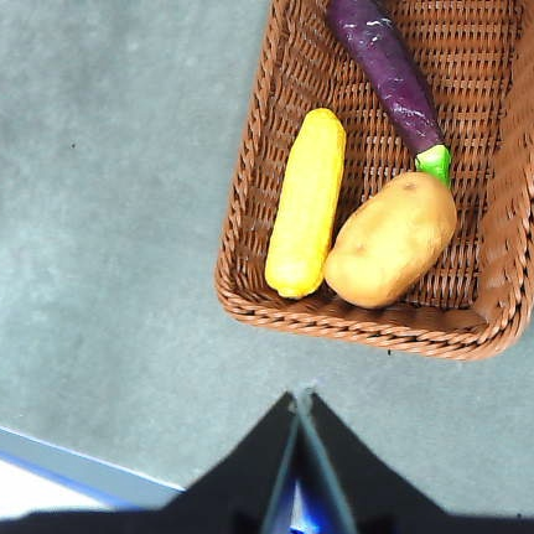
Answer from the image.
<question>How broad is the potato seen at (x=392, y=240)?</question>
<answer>55 mm.</answer>
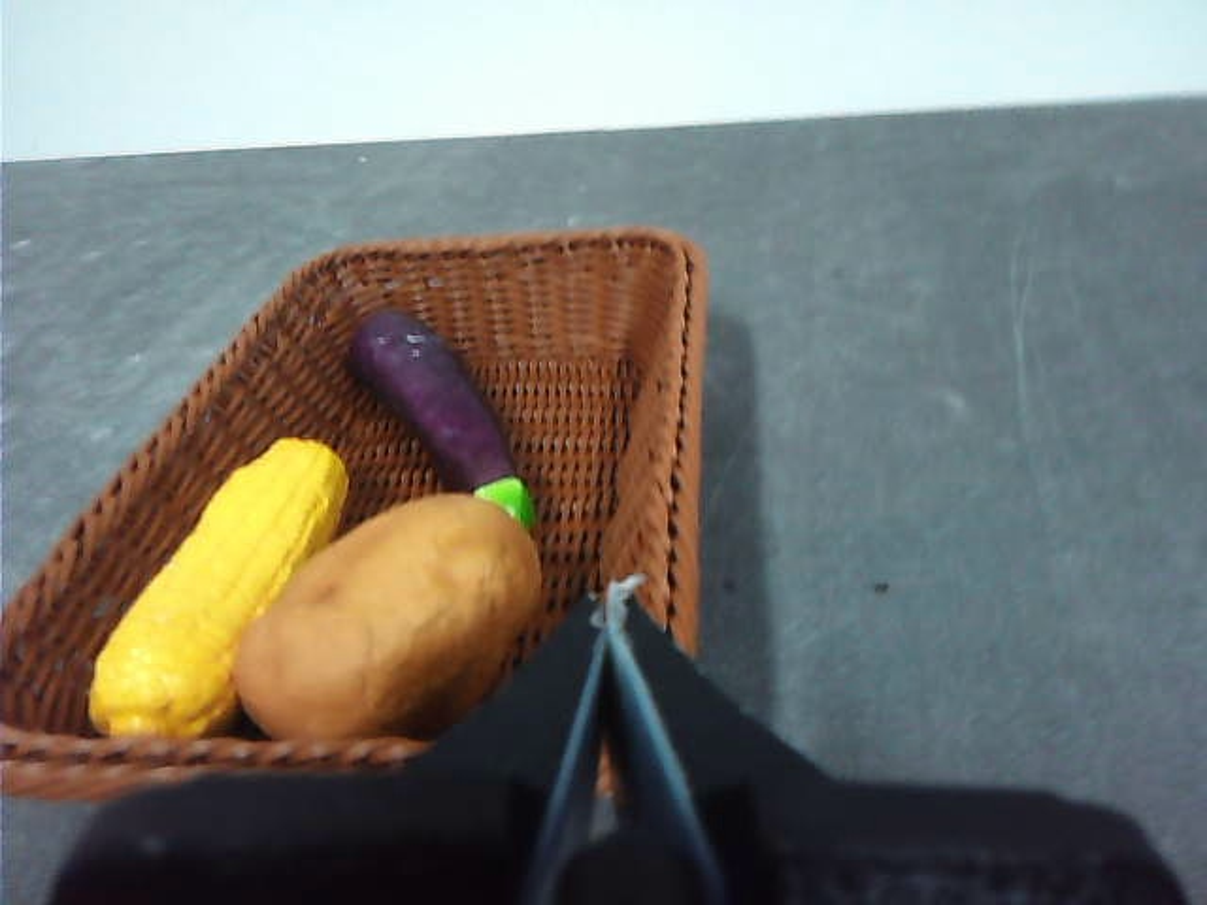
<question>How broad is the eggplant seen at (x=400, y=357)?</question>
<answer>28 mm.</answer>
